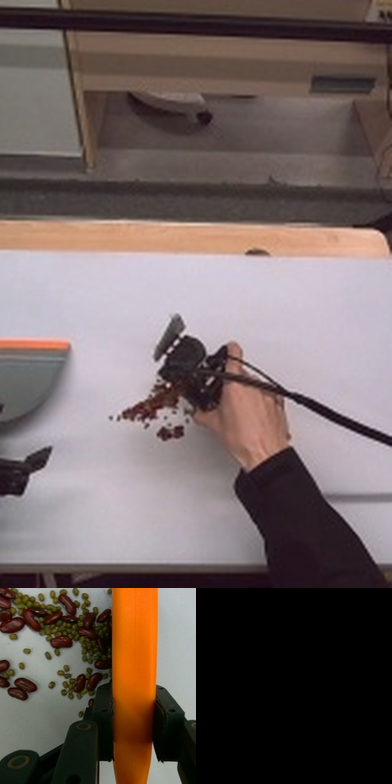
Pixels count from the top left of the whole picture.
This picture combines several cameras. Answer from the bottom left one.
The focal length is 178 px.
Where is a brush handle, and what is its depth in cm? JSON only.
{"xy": [134, 670], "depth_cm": 7.9}
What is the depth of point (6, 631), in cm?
12.1
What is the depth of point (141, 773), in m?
0.087
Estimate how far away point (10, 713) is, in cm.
12.8
